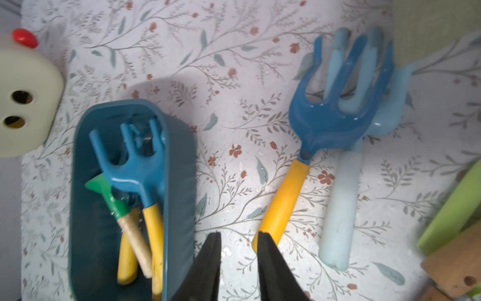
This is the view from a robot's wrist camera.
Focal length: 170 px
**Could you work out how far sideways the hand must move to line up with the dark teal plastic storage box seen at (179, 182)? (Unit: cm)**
About 6.6 centimeters to the left.

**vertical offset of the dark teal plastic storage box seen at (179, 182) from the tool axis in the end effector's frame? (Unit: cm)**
Go 2.6 centimeters down.

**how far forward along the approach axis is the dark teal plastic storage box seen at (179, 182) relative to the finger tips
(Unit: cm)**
Estimated 8.6 centimeters.

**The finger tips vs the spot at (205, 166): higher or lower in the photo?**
The finger tips are lower in the photo.

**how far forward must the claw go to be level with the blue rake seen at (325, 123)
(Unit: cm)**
9.0 centimeters.

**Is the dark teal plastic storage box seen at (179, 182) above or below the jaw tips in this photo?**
The dark teal plastic storage box seen at (179, 182) appears above the jaw tips in the photo.

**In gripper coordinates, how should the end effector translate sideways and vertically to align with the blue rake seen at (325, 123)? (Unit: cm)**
Move 8.1 centimeters to the right and 3.6 centimeters up.

